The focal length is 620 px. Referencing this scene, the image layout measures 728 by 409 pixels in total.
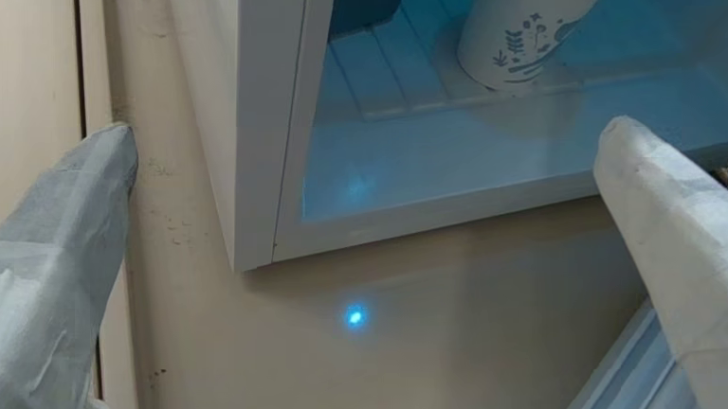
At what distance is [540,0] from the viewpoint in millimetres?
324

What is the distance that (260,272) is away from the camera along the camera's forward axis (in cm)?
36.6

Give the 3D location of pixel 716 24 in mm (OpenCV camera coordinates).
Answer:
(237, -123, 428)

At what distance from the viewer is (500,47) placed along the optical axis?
0.371 metres

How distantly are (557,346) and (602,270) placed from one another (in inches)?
2.62

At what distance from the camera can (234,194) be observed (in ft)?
0.902

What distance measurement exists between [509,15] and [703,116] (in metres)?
0.171

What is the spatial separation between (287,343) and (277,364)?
0.52 inches

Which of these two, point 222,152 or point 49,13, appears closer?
point 222,152

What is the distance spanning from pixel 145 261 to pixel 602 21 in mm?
360

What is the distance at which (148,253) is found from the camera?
35.8cm

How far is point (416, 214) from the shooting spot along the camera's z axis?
14.06 inches

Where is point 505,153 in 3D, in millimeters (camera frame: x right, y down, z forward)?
(85, -31, 379)

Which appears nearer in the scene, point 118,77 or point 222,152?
point 222,152

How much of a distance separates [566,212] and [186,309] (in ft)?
0.844

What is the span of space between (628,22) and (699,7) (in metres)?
0.045

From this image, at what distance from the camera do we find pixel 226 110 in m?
0.255

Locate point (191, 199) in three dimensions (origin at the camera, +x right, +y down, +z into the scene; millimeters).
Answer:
(-109, -3, 384)

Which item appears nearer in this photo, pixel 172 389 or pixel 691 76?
pixel 172 389

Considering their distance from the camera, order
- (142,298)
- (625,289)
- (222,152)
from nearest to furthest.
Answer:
(222,152) → (142,298) → (625,289)

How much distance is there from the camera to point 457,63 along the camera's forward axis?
1.347 ft

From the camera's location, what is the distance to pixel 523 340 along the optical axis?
1.224 ft

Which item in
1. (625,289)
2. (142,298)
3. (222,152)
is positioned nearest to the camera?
(222,152)
